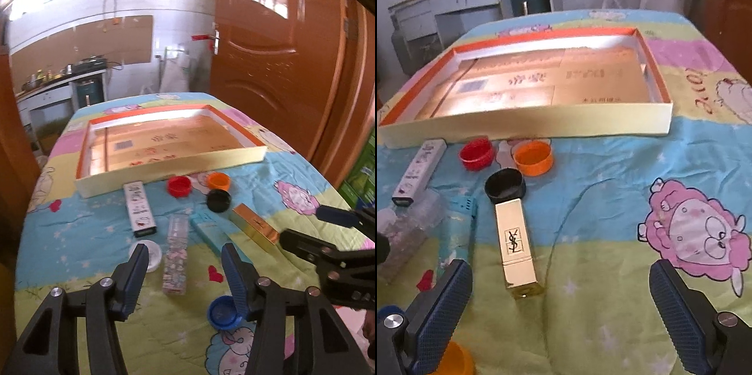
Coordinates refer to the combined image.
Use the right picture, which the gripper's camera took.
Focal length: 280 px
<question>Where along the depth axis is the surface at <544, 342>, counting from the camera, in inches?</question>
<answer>roughly 5.2 inches</answer>
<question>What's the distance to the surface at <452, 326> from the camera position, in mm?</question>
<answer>roughly 87 millimeters</answer>
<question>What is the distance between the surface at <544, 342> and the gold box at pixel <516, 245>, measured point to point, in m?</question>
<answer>roughly 0.057 meters</answer>
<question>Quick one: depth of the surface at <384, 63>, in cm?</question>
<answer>roughly 221.6 centimeters</answer>
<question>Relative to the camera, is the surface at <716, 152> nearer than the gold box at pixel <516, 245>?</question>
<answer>no</answer>
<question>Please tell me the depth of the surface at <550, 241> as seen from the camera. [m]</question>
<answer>roughly 0.175 meters</answer>
